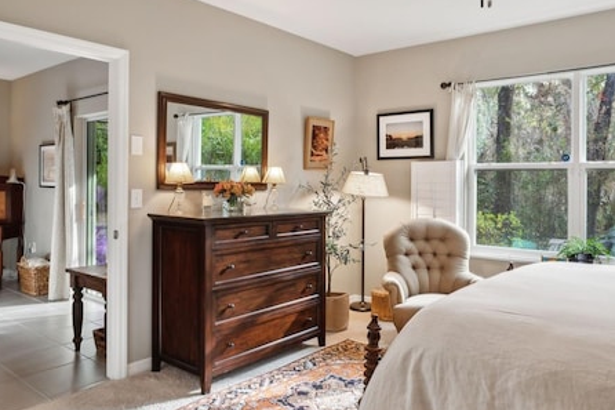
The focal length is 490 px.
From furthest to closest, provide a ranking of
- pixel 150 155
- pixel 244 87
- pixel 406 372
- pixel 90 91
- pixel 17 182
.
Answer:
pixel 17 182 → pixel 90 91 → pixel 244 87 → pixel 150 155 → pixel 406 372

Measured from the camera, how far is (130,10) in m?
3.27

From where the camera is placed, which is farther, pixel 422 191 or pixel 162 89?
pixel 422 191

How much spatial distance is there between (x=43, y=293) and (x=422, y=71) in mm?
4812

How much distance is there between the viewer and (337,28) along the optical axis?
433 centimetres

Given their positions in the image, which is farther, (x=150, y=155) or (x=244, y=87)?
(x=244, y=87)

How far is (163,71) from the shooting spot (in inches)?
137

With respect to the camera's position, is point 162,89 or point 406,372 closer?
point 406,372

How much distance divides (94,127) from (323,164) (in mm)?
2713

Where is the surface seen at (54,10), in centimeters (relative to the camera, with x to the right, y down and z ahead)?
(-150, -116, 291)

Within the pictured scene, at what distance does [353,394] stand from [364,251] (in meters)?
2.31

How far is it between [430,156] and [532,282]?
8.48 ft

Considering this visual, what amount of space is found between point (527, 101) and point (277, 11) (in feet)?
7.57

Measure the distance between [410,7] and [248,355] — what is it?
2881mm

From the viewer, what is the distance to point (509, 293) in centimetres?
210

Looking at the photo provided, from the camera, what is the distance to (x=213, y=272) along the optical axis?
3077 millimetres

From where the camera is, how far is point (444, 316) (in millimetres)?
1800

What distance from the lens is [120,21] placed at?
3.22 meters

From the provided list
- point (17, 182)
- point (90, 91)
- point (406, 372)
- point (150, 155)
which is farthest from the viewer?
point (17, 182)

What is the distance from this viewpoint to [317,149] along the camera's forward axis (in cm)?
478

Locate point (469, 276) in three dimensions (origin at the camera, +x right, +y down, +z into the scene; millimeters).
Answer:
(1279, 563, 3834)

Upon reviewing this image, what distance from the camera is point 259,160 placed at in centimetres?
420

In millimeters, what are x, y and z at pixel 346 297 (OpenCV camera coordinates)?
(352, 816, 4356)
